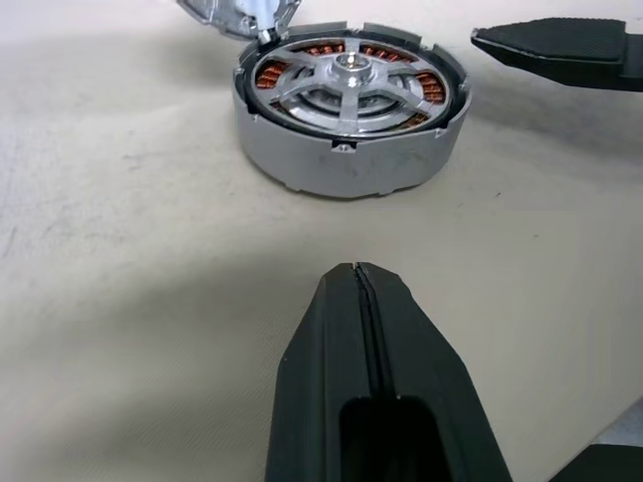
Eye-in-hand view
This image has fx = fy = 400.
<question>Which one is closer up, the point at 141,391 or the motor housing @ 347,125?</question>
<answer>It's the point at 141,391.</answer>
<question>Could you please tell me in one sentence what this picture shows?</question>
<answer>It shows a close view of a pale work surface with an opened round motor on it and dark gripper parts reaching into the frame.</answer>
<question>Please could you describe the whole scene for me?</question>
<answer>A round metal motor with a spoked centre and copper coils sits on a pale, slightly marked surface. Black gripper fingers come up from the bottom, and another dark, pointed tool reaches in from the upper right. A silver piece is partly visible at the top, beside the motor.</answer>
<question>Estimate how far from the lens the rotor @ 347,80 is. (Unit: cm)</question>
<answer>Its depth is about 16 cm.</answer>
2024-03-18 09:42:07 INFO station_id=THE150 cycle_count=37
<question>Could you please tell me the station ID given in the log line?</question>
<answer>The station ID is THE150.</answer>
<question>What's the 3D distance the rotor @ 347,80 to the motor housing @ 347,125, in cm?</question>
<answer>Close to 3 cm.</answer>
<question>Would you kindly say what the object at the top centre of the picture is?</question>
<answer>It is a round, silver-grey electric motor with copper windings visible inside.</answer>
